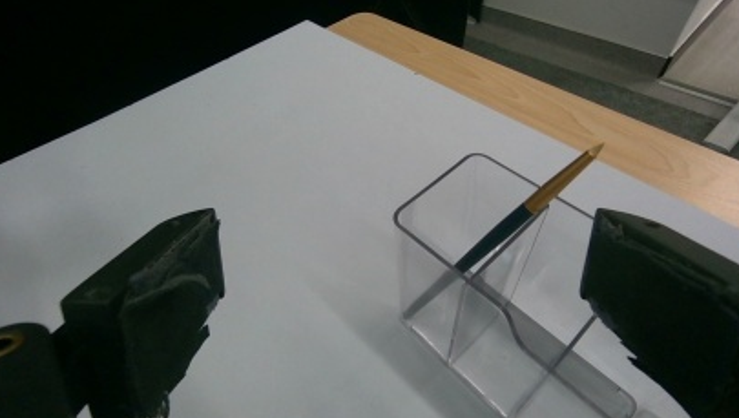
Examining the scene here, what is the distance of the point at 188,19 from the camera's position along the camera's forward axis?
85.7cm

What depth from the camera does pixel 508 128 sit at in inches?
14.14

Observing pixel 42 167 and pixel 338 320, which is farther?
pixel 42 167

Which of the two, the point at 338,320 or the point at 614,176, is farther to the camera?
the point at 614,176

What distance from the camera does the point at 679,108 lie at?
132.7 cm

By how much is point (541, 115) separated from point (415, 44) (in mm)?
196

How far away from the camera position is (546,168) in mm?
324

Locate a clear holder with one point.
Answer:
[488,298]

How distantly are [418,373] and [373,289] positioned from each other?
0.06 metres

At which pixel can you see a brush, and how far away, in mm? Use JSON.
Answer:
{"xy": [515, 223], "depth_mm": 184}

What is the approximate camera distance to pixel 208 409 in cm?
22.5

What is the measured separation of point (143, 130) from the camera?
401 millimetres

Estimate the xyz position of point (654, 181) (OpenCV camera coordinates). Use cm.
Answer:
(23.8, -2.3, 33.2)

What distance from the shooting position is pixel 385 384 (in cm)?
22.7

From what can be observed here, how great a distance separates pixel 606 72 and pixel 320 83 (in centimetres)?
145.5

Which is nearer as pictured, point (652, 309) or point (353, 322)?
point (652, 309)

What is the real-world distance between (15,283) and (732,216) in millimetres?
544

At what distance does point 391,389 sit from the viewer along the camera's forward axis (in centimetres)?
22.5

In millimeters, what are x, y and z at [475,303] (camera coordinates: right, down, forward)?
(42, 37, 157)
